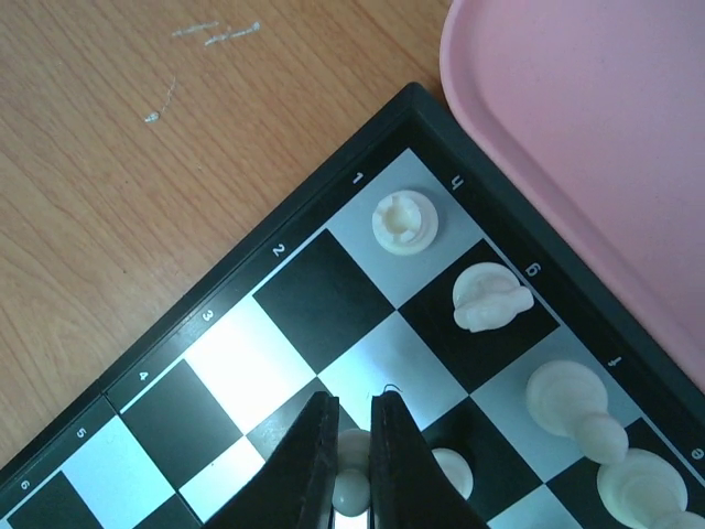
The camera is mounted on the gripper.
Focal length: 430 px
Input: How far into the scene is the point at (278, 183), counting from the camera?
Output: 147 mm
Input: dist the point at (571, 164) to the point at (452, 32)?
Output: 52 mm
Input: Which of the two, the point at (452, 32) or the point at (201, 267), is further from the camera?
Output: the point at (201, 267)
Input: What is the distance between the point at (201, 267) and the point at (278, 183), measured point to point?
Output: 41 mm
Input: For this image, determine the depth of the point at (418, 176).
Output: 122 mm
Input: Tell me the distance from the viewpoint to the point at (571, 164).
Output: 127 mm
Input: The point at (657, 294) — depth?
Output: 124 mm
